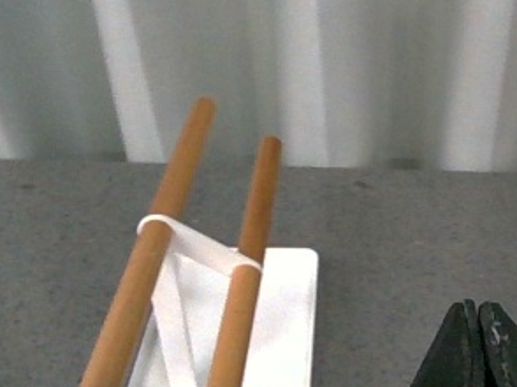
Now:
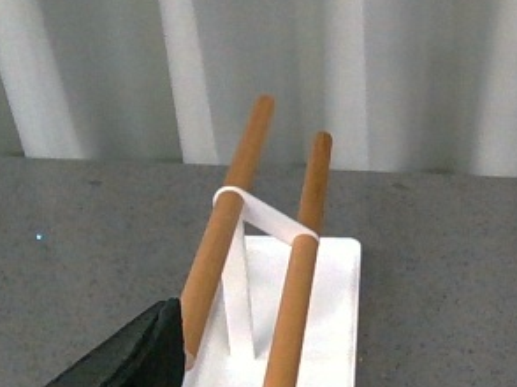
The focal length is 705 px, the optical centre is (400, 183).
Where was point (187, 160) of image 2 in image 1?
[130, 158]
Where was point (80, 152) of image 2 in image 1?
[11, 151]
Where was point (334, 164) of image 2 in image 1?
[291, 162]
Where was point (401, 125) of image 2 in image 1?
[363, 119]
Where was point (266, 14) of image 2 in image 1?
out of view
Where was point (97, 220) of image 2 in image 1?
[28, 231]
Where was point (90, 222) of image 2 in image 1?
[20, 233]
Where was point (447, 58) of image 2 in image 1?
[411, 46]
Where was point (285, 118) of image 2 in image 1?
[237, 111]
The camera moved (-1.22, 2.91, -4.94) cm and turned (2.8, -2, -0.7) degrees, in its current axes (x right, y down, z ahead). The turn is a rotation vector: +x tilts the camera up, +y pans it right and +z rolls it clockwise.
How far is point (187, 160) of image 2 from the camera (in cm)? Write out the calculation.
In image 1: (130, 158)
Lens distortion: small
With the camera's turn undone = (130, 158) rotated by (-2.8, 2, 0.7) degrees = (158, 189)
Parallax in x = 158 - 187 = -29 px
Pixels from centre = 158 - 400 = -242 px
Depth = (focal length × move right - pixels from centre × move ahead) / parallax = (705 × (-1.22) - (-242) × (-4.94)) / (-29) = (-860.1 - 1195.48) / (-29) = -2055.58 / (-29) = 70.9 cm
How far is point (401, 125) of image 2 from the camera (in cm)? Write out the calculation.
In image 1: (363, 119)
Lens distortion: small
With the camera's turn undone = (363, 119) rotated by (-2.8, 2, 0.7) degrees = (388, 153)
Parallax in y = 153 - 125 = 28 px
Pixels from centre = 153 - 183 = -30 px
Depth = (focal length × move down - pixels from centre × move ahead) / parallax = (705 × 2.91 - (-30) × (-4.94)) / 28 = (2051.55 - 148.2) / 28 = 1903.35 / 28 = 68.0 cm
